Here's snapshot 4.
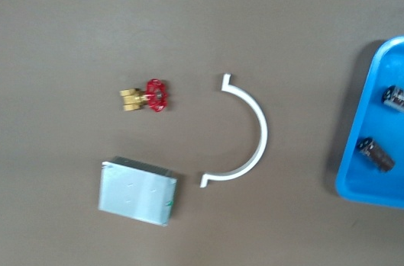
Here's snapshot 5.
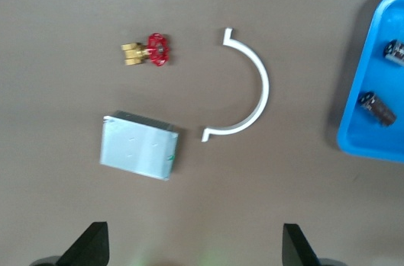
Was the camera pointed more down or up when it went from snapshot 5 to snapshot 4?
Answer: Up.
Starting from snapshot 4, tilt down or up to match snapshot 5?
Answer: Down.
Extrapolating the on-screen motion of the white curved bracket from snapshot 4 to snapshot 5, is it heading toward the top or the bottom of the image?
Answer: The top.
